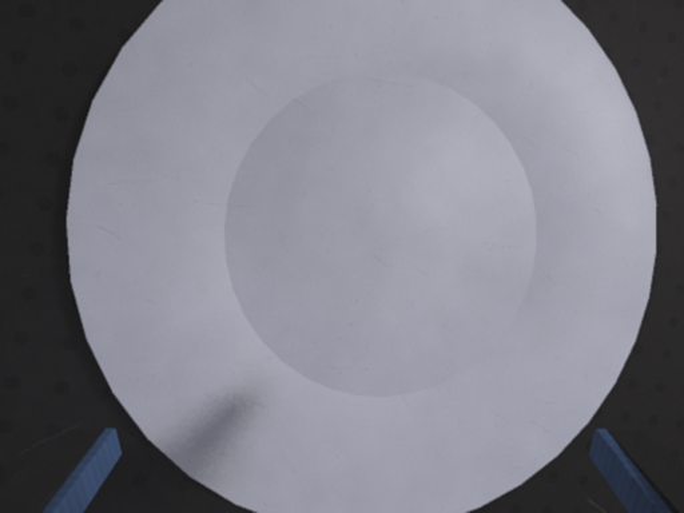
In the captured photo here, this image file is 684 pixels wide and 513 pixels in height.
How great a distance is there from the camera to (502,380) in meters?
0.197

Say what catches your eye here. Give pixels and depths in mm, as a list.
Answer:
- plate (361, 245): 185 mm

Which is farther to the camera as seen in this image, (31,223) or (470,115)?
(470,115)

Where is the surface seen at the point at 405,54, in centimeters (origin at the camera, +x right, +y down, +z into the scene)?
(2.8, -8.9, 18.2)

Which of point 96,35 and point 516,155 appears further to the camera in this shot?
point 516,155

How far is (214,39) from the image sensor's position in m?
0.160

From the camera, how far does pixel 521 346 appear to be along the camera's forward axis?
19.9cm

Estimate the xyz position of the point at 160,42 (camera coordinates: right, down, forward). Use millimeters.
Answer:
(-68, -80, 154)

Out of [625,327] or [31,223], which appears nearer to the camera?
[31,223]

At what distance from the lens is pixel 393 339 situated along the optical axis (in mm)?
190

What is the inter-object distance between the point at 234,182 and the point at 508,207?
0.127 meters

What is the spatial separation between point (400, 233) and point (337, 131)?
0.174 ft

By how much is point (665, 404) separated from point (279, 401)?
0.688 ft

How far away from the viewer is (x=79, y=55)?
0.164m

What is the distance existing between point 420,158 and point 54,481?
0.551 feet

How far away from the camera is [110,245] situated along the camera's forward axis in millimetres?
155

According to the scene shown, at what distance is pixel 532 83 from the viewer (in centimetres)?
18.9

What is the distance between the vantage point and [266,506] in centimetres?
16.9
